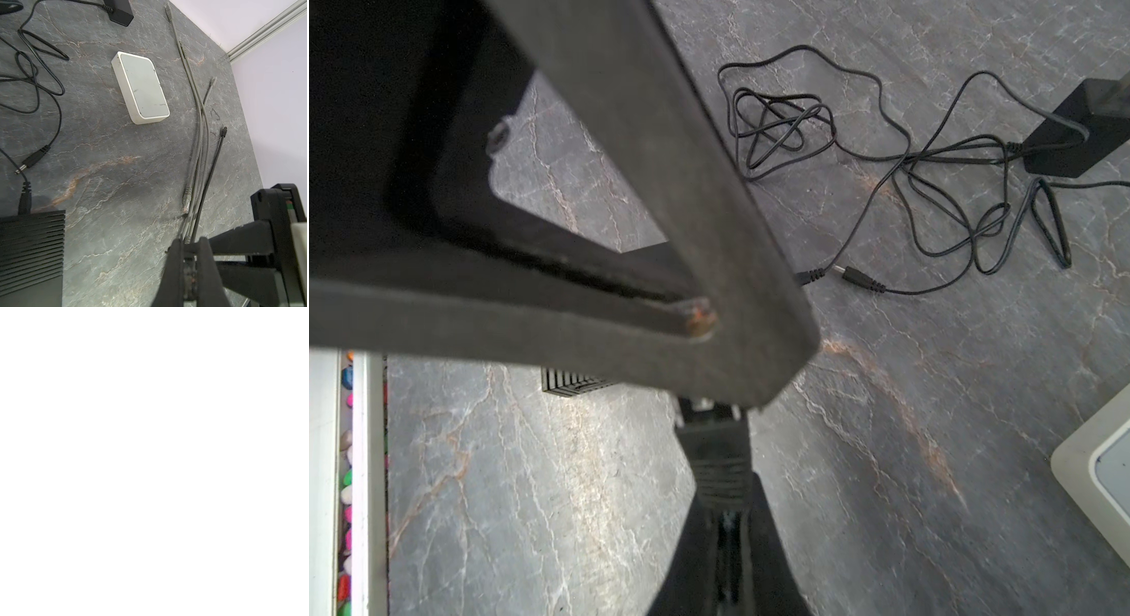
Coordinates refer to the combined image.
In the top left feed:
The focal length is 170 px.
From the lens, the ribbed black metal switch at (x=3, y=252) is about 0.15 m away.
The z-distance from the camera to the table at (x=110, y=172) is 0.24 m.
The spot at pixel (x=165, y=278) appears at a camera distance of 0.07 m.
